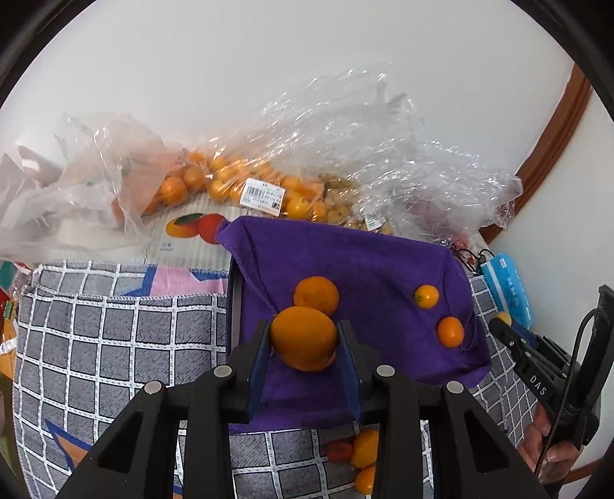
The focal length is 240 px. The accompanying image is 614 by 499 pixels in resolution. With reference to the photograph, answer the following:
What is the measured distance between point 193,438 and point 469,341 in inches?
13.54

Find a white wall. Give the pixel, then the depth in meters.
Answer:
[269, 77], 0.243 meters

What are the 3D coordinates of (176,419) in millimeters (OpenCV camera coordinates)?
(-45, 53, 62)

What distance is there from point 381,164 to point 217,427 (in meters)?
0.330

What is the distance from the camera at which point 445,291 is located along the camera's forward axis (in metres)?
0.315

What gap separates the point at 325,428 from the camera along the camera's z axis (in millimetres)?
181

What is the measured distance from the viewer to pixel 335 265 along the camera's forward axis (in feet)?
0.933

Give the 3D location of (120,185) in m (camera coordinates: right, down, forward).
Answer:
(-0.135, -0.061, 0.129)

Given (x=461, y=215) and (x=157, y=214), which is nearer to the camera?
(x=157, y=214)

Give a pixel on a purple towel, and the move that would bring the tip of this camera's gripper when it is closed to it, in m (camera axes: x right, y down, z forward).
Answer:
[365,261], offset (0.080, -0.042, 0.171)

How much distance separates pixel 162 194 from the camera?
256 mm

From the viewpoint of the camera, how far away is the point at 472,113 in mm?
289

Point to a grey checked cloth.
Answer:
[115,338]

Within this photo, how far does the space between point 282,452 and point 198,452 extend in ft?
0.545

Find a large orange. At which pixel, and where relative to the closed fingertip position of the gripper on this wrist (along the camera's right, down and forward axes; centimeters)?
[304, 338], offset (0.1, -0.1, -2.2)

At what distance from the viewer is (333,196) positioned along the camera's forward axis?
1.067ft

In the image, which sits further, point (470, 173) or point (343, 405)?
point (470, 173)

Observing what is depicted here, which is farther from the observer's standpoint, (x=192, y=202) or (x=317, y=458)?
(x=192, y=202)

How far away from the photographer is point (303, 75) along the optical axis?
246 mm

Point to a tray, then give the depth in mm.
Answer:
(231, 307), 201 mm

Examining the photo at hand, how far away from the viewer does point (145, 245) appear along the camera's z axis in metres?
0.231

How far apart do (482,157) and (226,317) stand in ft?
1.892
